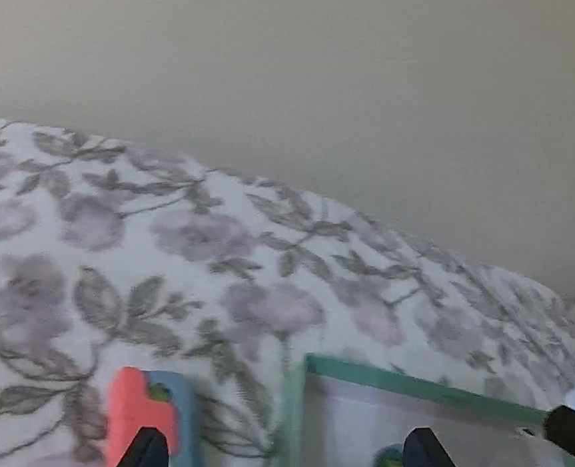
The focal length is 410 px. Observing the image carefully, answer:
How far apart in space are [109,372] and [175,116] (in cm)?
26.1

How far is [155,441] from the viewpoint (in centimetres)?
9.1

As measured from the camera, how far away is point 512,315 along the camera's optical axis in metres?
0.382

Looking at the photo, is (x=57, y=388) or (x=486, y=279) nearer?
(x=57, y=388)

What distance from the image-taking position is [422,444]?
8.9 centimetres

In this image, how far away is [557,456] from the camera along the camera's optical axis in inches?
9.15

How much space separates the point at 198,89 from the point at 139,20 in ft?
0.298

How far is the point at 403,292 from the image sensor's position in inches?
13.05

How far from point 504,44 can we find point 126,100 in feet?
1.198

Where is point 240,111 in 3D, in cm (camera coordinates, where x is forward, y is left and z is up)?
(37.5, 4.3, 11.7)

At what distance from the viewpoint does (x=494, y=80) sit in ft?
1.163

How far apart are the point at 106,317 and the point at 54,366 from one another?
1.73 inches

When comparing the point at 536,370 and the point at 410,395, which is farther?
the point at 536,370

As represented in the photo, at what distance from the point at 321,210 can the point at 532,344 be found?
257 millimetres

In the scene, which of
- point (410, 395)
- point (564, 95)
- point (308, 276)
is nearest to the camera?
point (410, 395)

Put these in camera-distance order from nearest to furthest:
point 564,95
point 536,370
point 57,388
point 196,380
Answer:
point 57,388, point 196,380, point 536,370, point 564,95

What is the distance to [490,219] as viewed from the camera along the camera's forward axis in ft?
1.444

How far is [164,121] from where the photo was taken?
37.5cm

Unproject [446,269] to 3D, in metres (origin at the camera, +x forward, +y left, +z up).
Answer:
(0.393, -0.161, -0.031)

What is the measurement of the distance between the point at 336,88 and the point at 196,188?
158 mm

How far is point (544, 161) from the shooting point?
0.398m

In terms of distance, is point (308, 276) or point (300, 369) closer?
point (300, 369)

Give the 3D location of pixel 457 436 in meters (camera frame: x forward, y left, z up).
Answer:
(0.230, -0.115, -0.129)
